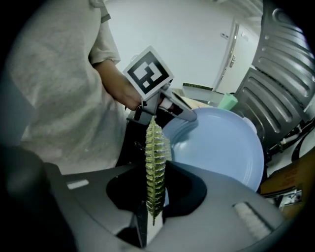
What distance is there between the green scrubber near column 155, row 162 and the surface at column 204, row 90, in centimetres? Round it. 243 centimetres
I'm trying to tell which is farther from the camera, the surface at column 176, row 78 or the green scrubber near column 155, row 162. the surface at column 176, row 78
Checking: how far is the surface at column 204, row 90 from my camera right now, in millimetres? 1844 millimetres
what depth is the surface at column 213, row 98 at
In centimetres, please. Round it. 169 centimetres
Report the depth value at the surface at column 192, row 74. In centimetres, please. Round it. 159 centimetres
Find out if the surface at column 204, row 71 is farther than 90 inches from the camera no
